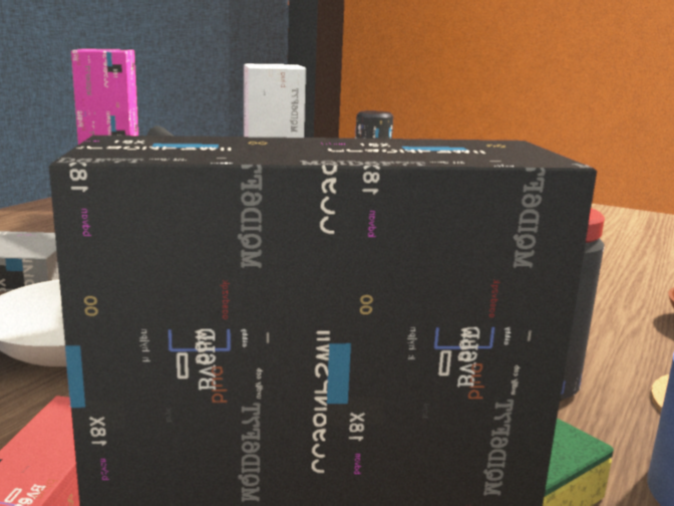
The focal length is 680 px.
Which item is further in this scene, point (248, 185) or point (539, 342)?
point (539, 342)

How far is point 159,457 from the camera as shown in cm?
23.3

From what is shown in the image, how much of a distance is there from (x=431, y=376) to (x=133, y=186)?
4.65 inches

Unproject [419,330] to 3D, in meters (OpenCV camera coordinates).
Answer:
(0.028, 0.026, 0.230)

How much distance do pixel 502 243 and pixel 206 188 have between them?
0.10m

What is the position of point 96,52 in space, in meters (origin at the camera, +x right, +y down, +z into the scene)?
(-0.306, -0.256, 0.850)

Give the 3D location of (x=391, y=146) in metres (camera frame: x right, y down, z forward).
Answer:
(0.020, -0.039, 0.250)

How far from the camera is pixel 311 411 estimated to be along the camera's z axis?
235mm

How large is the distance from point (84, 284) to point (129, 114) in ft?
2.39

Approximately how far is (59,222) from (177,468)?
0.313 ft

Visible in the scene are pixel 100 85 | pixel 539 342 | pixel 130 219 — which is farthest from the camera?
pixel 100 85

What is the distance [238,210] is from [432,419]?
0.333ft

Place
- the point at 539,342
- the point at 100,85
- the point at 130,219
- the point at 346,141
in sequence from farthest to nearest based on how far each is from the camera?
the point at 100,85, the point at 346,141, the point at 539,342, the point at 130,219

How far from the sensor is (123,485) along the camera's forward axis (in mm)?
235

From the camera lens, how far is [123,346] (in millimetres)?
219

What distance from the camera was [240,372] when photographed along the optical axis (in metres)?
0.23

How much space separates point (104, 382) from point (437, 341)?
0.11 metres

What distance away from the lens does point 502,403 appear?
24.3cm

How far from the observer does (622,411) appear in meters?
0.48

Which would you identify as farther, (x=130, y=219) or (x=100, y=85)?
(x=100, y=85)

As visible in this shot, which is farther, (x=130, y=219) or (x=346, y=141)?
(x=346, y=141)

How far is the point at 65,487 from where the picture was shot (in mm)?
319

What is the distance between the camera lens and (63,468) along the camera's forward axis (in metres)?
0.32
